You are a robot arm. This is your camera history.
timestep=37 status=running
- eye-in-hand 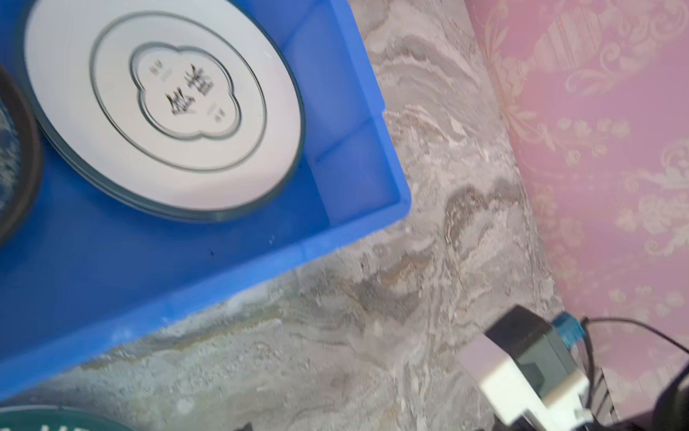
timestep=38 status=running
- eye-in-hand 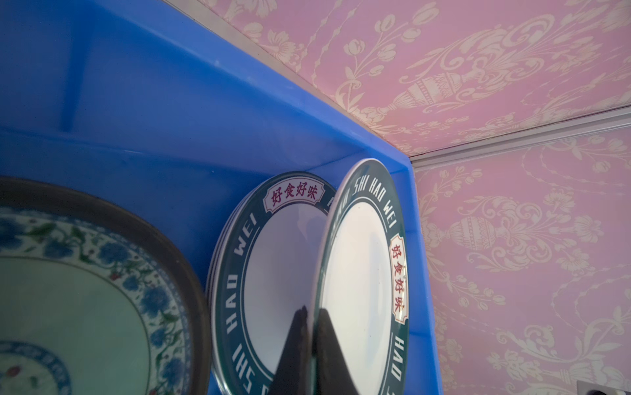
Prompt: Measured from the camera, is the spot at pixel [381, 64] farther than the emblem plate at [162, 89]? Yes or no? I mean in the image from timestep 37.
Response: Yes.

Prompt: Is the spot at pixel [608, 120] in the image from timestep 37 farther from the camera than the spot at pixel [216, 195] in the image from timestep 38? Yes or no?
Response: Yes.

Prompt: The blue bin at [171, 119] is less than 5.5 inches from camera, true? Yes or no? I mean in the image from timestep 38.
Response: Yes.

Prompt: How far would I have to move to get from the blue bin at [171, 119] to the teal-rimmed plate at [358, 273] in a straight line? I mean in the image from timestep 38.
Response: 5.7 inches.

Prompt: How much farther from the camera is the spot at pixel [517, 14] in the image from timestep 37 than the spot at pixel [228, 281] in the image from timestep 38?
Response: 18.6 inches.

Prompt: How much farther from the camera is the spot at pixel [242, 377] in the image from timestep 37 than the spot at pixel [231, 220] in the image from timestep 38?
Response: 4.9 inches.

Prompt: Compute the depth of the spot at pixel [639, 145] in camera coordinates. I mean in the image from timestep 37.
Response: 20.1 inches.

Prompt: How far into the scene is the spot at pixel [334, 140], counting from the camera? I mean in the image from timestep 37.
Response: 12.2 inches.

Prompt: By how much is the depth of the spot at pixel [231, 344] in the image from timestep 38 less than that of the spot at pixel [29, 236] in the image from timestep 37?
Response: 3.6 inches.

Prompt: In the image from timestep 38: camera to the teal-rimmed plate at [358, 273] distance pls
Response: 6.4 inches.

